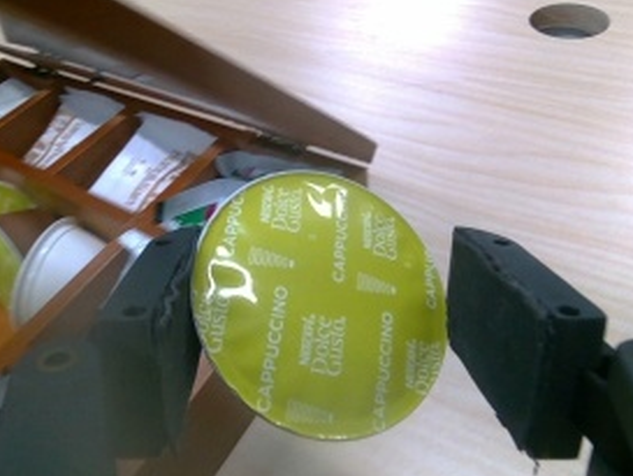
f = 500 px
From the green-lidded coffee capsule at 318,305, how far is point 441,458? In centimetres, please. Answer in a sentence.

The direct distance between the green-lidded coffee capsule at 318,305 and point 441,458 works out to 12 cm.

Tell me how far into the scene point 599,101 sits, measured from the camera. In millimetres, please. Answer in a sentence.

The estimated depth of point 599,101 from the camera is 294 mm.

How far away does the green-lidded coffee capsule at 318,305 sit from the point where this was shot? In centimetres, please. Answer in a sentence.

Relative to the camera, the green-lidded coffee capsule at 318,305 sits at a depth of 9 cm.

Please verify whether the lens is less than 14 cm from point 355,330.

Yep.

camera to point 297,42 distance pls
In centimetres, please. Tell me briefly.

The range from the camera to point 297,42 is 37 cm.

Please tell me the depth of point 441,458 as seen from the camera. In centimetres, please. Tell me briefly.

Looking through the camera, point 441,458 is about 18 cm away.

